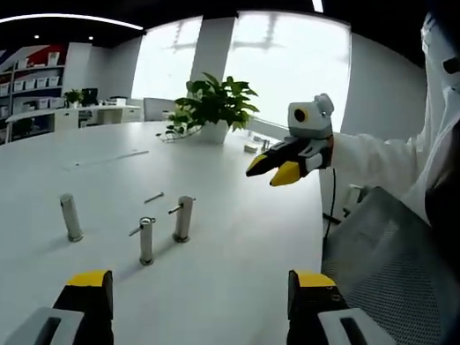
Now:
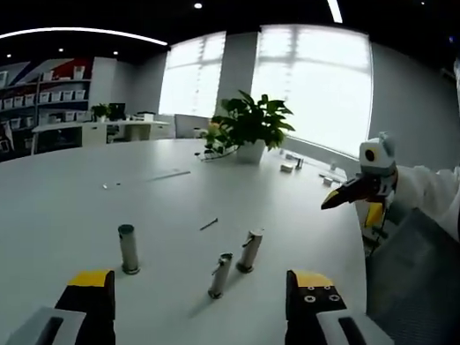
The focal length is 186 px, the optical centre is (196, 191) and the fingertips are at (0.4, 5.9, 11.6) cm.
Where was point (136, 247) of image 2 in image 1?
[77, 216]
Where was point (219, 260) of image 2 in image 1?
[140, 224]
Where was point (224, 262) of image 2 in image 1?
[144, 225]
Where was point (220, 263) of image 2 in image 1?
[141, 226]
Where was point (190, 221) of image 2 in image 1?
[137, 196]
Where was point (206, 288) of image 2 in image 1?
[138, 256]
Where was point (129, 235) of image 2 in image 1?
[69, 204]
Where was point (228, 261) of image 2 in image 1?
[149, 224]
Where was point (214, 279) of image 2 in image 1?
[141, 244]
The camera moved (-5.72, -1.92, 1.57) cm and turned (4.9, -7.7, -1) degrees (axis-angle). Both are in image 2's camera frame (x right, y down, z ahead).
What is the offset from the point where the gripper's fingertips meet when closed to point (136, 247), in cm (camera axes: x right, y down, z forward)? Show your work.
Match in image 1: (77, 216)
Lens distortion: too large to triangulate
Estimated depth ≈ 21.1 cm
Right of the camera ≈ -7.3 cm
Down from the camera ≈ 6.9 cm
From the fingertips = (right, down, depth) − fingertips = (-7.3, 6.9, 21.1) − (0.4, 5.9, 11.6) = (-7.7, 1.0, 9.5) cm
Between the fingers? no
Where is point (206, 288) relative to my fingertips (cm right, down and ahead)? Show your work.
Match in image 1: (138, 256)
Lens distortion: too large to triangulate
Estimated depth ≈ 20.7 cm
Right of the camera ≈ 1.2 cm
Down from the camera ≈ 12.0 cm
From the fingertips = (right, down, depth) − fingertips = (1.2, 12.0, 20.7) − (0.4, 5.9, 11.6) = (0.8, 6.1, 9.1) cm
Between the fingers? no
